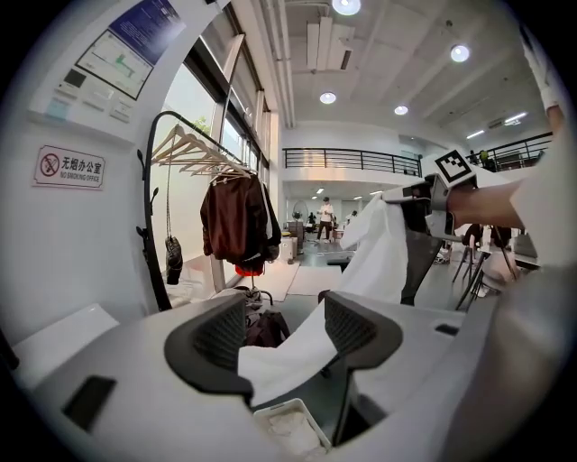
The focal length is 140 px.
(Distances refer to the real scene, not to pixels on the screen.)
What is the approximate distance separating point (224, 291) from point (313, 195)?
194.61 inches

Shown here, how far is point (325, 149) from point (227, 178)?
15.763ft

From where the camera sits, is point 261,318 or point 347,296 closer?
point 347,296

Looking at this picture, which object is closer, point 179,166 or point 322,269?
point 179,166

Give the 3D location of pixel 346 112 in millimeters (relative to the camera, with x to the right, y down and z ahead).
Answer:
(2395, -4538, 4098)

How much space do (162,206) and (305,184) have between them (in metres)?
4.93

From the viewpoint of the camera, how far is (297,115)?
446.1cm

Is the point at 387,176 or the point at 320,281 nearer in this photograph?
the point at 320,281

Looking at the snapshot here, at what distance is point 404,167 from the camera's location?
414.4cm

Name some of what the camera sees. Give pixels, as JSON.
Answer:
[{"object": "wall sign", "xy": [69, 166]}]

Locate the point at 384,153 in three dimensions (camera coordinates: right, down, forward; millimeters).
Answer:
(3814, -2868, 4173)

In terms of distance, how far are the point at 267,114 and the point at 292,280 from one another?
15.608ft

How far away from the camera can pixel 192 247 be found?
3.463 ft

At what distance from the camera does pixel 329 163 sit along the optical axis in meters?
4.68

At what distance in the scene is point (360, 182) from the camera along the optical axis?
15.062 feet

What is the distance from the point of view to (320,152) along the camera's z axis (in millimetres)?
4670

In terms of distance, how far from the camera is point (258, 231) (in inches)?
38.89

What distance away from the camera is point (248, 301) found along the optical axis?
1.07m
